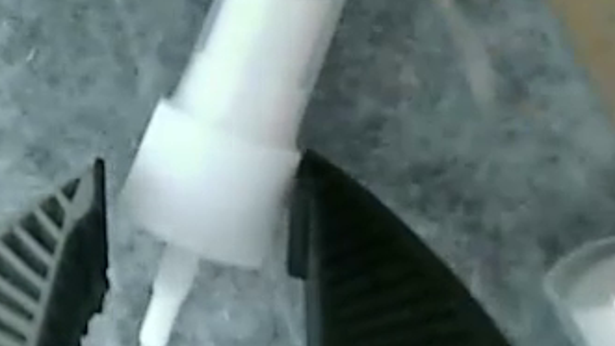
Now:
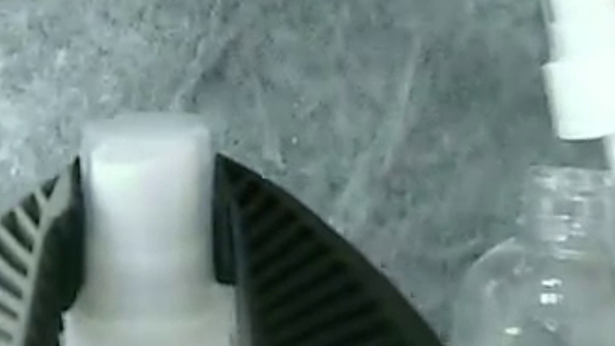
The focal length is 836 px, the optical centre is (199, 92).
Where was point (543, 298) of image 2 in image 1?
out of view
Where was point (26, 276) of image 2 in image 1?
on the gripper
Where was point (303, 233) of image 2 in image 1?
on the gripper
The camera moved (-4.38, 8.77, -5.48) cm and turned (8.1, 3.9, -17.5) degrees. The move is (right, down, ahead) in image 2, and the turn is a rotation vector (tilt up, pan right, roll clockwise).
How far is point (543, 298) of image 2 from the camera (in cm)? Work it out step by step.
In image 1: out of view, so can't triangulate
Depth by eye ≈ 18.5 cm
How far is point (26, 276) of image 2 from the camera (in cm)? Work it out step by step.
In image 1: it moves with the camera, so can't triangulate
Depth by eye ≈ 10.4 cm
